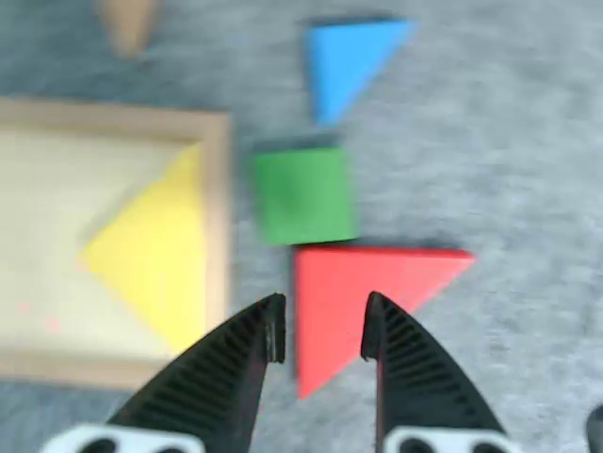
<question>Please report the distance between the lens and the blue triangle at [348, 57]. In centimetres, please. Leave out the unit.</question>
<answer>14.9</answer>
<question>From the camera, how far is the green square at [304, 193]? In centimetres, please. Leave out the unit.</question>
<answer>16.0</answer>
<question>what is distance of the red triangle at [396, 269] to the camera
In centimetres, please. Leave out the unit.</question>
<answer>16.6</answer>
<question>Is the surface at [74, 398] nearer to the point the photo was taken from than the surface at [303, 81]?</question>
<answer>no</answer>
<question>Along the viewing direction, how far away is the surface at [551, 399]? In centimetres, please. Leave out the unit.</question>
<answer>18.3</answer>
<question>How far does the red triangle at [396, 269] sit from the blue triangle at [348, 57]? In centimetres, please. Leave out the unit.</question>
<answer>8.0</answer>
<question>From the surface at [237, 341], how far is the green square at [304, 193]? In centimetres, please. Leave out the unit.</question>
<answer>7.3</answer>
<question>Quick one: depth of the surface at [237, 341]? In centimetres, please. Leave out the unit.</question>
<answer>10.1</answer>
